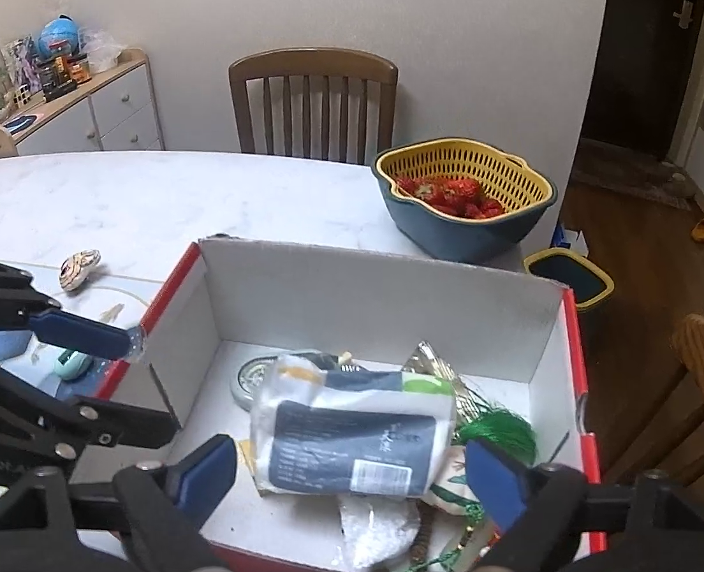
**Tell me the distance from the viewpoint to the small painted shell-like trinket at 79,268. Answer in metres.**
Roughly 0.464 metres

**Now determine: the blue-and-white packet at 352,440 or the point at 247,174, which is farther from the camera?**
The point at 247,174

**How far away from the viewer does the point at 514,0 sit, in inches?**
Roughly 39.6 inches

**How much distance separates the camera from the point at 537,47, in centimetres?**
Roughly 107.4 centimetres

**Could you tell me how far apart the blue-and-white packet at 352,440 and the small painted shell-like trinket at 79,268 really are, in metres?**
Roughly 0.379 metres

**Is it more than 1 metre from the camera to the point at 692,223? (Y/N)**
Y

